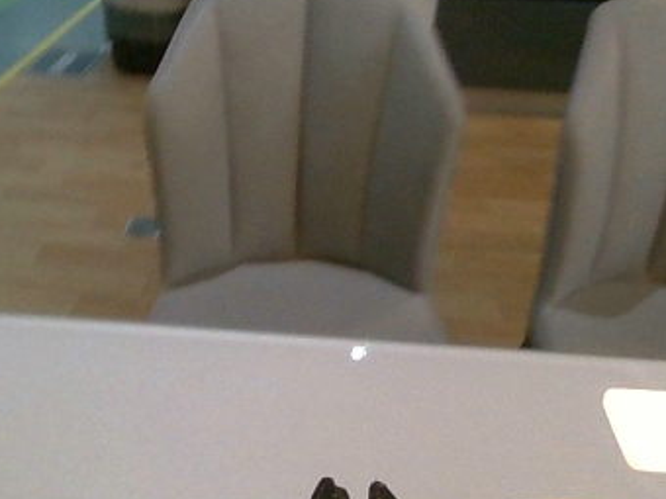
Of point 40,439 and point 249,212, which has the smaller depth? point 40,439
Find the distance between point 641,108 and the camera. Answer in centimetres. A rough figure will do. 114 cm
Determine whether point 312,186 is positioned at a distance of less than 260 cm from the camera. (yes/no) yes
